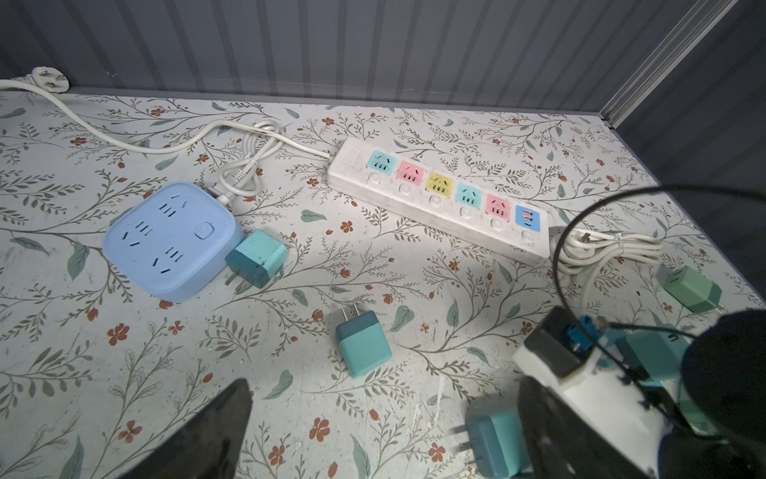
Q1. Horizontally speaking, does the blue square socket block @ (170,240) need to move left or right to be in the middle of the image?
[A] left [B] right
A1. B

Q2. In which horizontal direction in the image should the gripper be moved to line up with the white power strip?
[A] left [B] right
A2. B

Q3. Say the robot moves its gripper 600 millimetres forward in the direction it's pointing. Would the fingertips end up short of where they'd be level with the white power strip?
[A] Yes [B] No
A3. B

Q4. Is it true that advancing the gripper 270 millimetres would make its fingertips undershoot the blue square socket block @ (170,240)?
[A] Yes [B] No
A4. B

